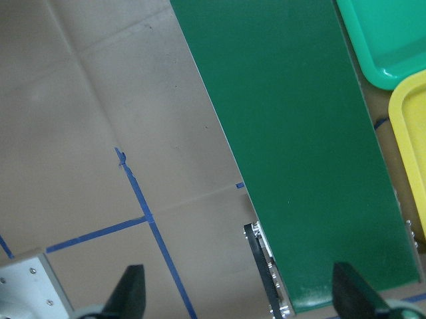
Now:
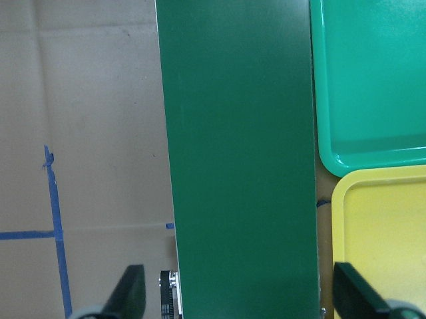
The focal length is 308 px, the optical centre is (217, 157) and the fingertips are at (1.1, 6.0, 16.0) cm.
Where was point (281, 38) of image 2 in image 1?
out of view
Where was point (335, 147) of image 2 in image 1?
[378, 61]
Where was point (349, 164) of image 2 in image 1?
[397, 74]
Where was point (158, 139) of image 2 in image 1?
[206, 111]
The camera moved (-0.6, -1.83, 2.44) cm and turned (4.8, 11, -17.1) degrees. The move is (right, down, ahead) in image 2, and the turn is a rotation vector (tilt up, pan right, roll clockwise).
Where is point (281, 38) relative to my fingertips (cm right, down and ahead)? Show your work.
Same point in image 1: out of view, so can't triangulate
Depth ≈ 29.9 cm
Right of the camera = (x - centre x) × depth / focal length = (281 - 217) × 29.9 / 308 = 6.2 cm
Down from the camera = (y - centre y) × depth / focal length = (38 - 157) × 29.9 / 308 = -11.6 cm
Offset = (right, down, depth) - fingertips = (6.2, -11.6, 29.9) - (1.1, 6.0, 16.0) = (5.1, -17.6, 13.9) cm
Between the fingers? no
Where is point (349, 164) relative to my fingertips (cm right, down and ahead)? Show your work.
Same point in image 1: (397, 74)
Lens distortion: small
With the camera's turn undone = (397, 74) rotated by (-4.8, -11, 17.1) degrees = (335, 149)
Disparity in y = 149 - 164 = -15 px
Pixels from centre = 149 - 157 = -8 px
Depth = (focal length × move down - pixels from centre × move ahead) / disparity = (308 × (-1.83) - (-8) × 2.44) / (-15) = (-563.64 - (-19.52)) / (-15) = -544.12 / (-15) = 36.3 cm
Right of the camera = (x - centre x) × depth / focal length = (349 - 217) × 36.3 / 308 = 15.6 cm
Down from the camera = (y - centre y) × depth / focal length = (164 - 157) × 36.3 / 308 = 0.8 cm
Offset = (right, down, depth) - fingertips = (15.6, 0.8, 36.3) - (1.1, 6.0, 16.0) = (14.5, -5.2, 20.3) cm
Between the fingers? no
